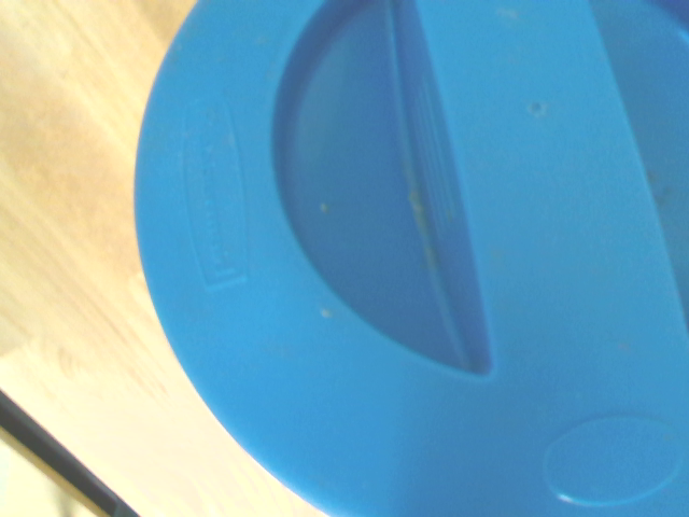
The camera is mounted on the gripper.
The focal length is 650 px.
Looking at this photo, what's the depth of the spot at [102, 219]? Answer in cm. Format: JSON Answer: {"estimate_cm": 33.9}
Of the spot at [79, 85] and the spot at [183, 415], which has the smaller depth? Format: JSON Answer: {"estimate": "spot at [79, 85]"}
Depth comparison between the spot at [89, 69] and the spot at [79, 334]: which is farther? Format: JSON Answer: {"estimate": "spot at [79, 334]"}
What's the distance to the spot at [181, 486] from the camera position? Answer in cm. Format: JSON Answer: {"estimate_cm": 40.9}
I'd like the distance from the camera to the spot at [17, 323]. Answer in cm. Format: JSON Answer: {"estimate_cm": 35.9}
